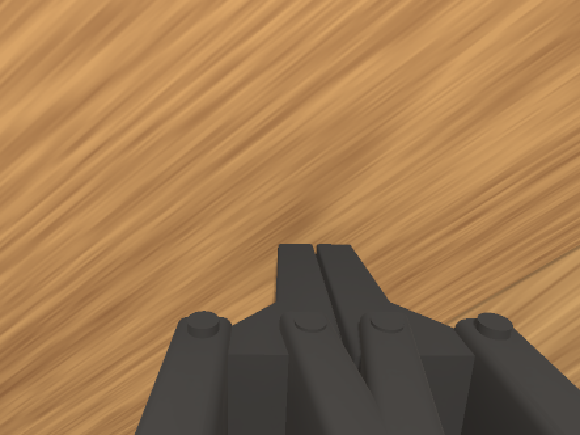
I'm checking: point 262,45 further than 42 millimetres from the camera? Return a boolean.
True
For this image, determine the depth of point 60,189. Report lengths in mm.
About 88 millimetres.
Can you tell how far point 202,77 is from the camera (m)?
Its depth is about 0.082 metres.
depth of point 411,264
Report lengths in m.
0.120 metres.
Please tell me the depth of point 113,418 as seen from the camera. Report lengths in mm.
Around 131 millimetres.
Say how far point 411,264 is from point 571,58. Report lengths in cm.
Best guess: 5.1 centimetres.
